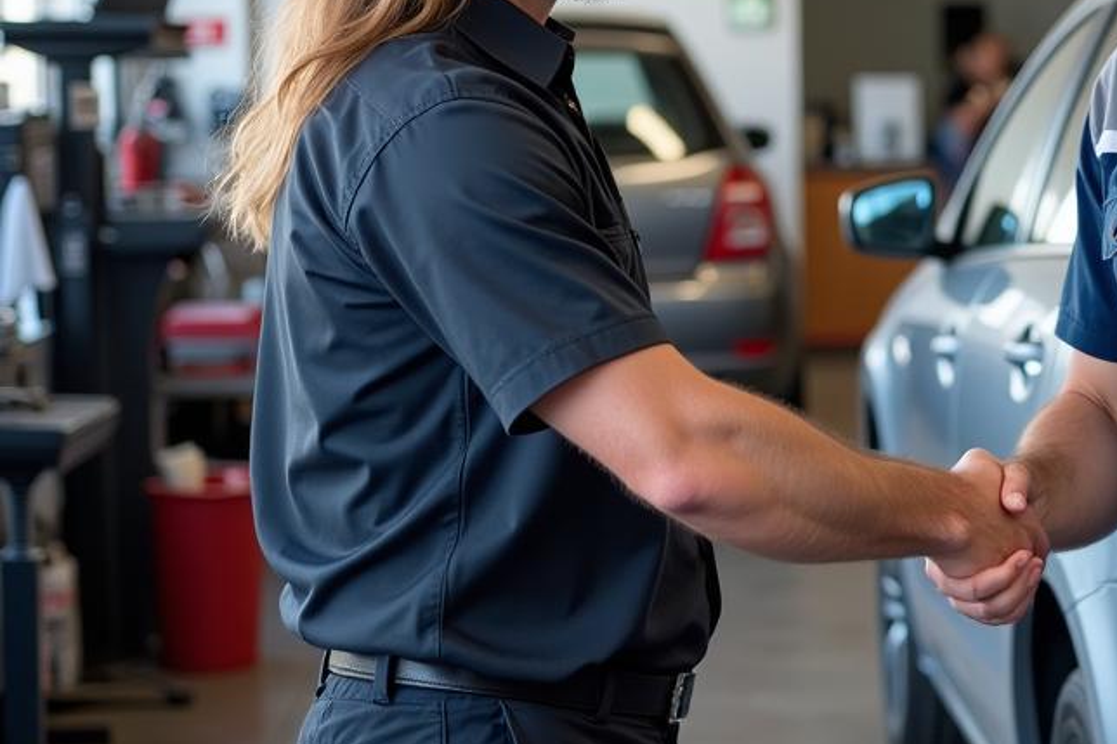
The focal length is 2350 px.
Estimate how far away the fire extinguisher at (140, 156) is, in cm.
946.9
